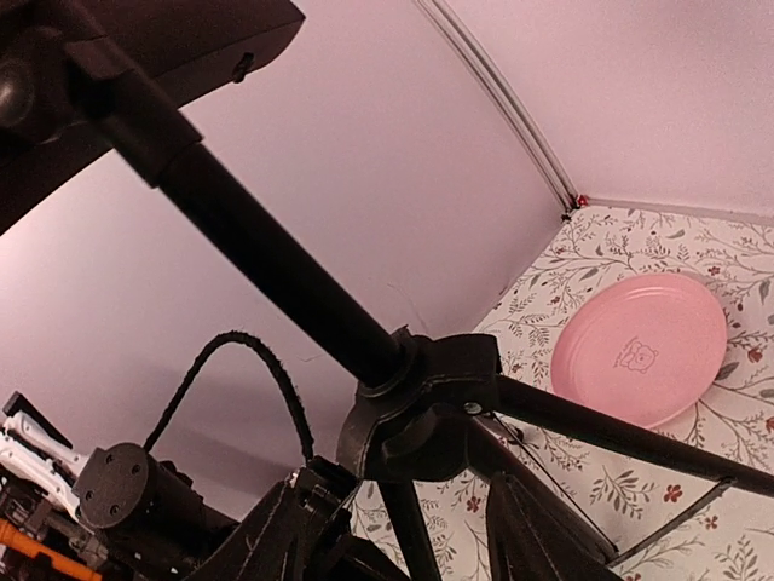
left or right of the gripper, the round pink plate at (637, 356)? Answer in JSON.

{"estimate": "right"}

Report the distance the round pink plate lies ahead of the fingertips along the gripper's heading. In inches, please. Answer in JSON.

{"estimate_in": 9.6}

